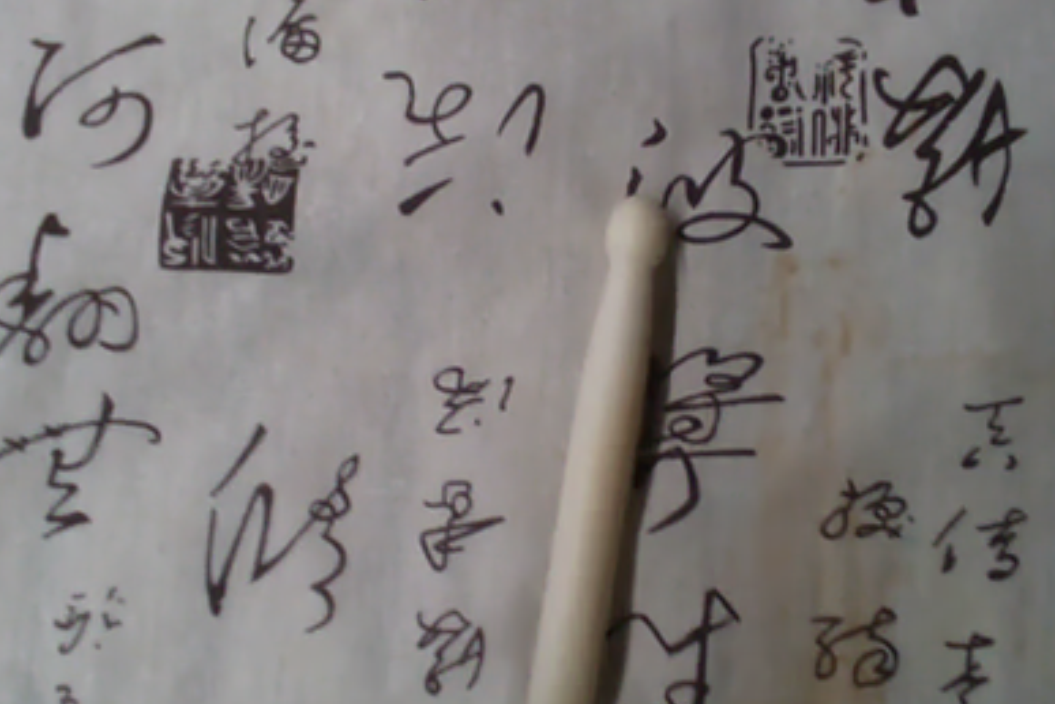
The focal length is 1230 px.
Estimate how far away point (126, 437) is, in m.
0.290
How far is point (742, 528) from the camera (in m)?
0.286
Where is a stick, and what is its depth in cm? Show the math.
Pixel: (598, 467)
Edges: (561, 487), (629, 497)
Apparent size = sqrt((629 - 561)^2 + (497 - 487)^2) = 69 px
Real size: about 1.6 cm
Distance = focal length * real size / apparent size = 1230 * 1.6 / 69 = 28.5 cm
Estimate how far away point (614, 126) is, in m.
0.293
